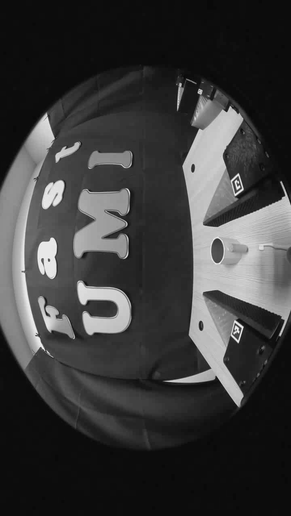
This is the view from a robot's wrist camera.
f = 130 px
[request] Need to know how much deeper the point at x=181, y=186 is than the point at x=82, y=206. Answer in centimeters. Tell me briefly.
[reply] Close to 10.1 centimetres.
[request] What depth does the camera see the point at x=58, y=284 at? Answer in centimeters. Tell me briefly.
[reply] 56.9 centimetres from the camera.
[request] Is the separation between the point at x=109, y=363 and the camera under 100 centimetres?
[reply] yes
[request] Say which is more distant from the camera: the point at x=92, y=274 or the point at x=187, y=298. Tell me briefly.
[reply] The more distant is the point at x=187, y=298.
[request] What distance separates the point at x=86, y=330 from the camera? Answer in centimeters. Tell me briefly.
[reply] It's 59.4 centimetres away.
